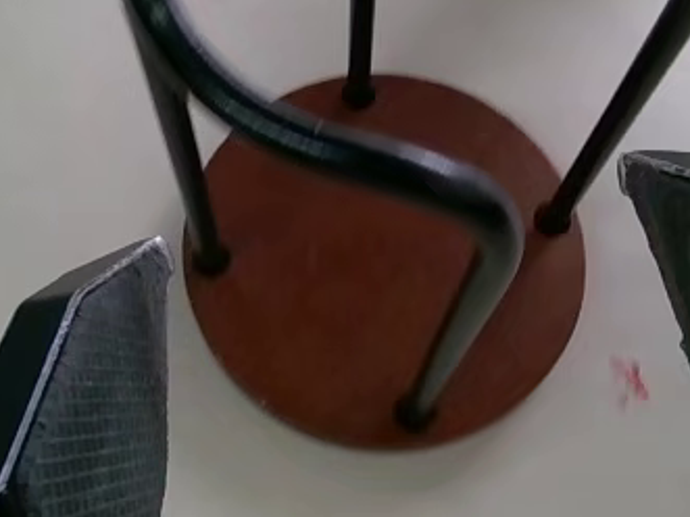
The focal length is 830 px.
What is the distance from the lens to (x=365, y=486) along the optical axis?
0.183m

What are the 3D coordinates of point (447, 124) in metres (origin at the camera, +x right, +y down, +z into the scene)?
(0.027, -0.036, 0.221)

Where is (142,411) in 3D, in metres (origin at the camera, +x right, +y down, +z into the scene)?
(-0.021, 0.016, 0.088)

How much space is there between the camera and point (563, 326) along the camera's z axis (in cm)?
20.0

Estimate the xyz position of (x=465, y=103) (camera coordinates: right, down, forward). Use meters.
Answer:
(0.033, -0.043, 0.225)

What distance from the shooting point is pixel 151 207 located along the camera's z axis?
0.206 m

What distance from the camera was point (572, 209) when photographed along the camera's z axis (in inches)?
7.95

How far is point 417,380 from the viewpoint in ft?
0.565

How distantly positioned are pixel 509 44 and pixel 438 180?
6.42 inches

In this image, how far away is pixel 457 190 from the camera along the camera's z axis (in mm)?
99

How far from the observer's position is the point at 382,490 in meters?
0.183

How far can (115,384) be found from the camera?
0.266ft

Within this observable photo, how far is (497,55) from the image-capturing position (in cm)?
24.5

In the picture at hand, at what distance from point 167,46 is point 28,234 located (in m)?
0.119

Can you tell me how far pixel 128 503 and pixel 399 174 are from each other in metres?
0.047

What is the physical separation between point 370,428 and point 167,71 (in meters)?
0.108
